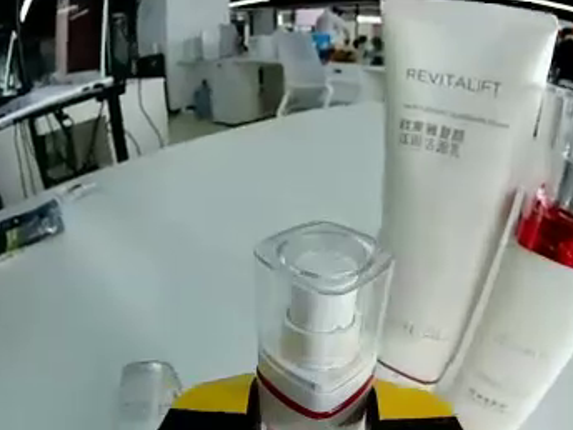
Looking at the red-collared pump bottle at x=562, y=277 and the point at x=483, y=409, what sits nearer the lens is the red-collared pump bottle at x=562, y=277.
Looking through the camera, the point at x=375, y=155 is about 527 millimetres away.
Along the camera's viewing axis, the point at x=342, y=134 is 634 millimetres out.
Of the white Revitalift tube at x=460, y=177 and the point at x=234, y=362, the shallower in depth is the white Revitalift tube at x=460, y=177.
Seen from the camera, the point at x=177, y=114 lies further off than the point at x=232, y=392 by about 4141 millimetres.
The depth of the point at x=59, y=27 is 668 millimetres.
The estimated distance from the red-collared pump bottle at x=562, y=277 to the white Revitalift tube at x=460, y=177 is 45 millimetres.
